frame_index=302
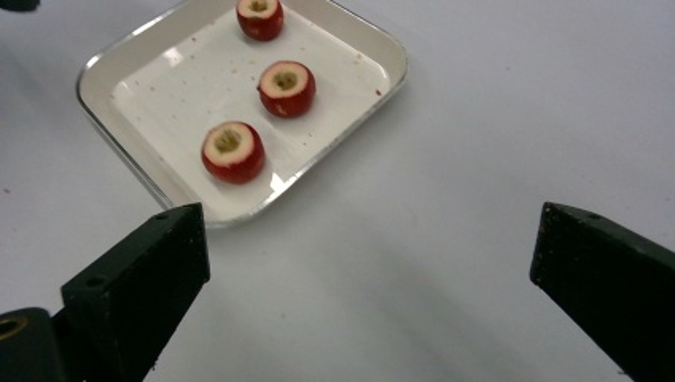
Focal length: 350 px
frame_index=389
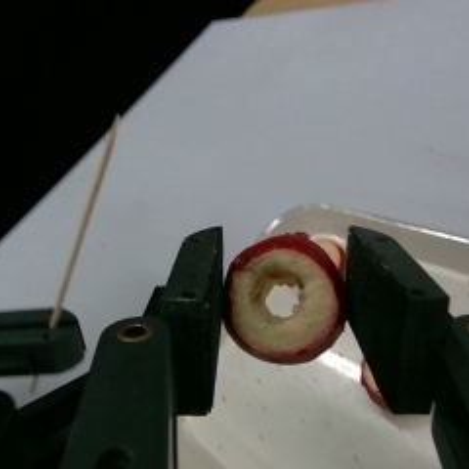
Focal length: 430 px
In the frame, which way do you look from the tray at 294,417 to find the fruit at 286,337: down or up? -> Up.
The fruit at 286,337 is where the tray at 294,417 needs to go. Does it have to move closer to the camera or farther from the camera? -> Closer.
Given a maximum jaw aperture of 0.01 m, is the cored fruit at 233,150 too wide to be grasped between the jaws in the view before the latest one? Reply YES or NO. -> YES.
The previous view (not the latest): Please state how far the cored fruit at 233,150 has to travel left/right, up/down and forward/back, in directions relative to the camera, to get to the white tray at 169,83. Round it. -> Left by 0.05 m; up by 0.05 m; forward by 0.05 m.
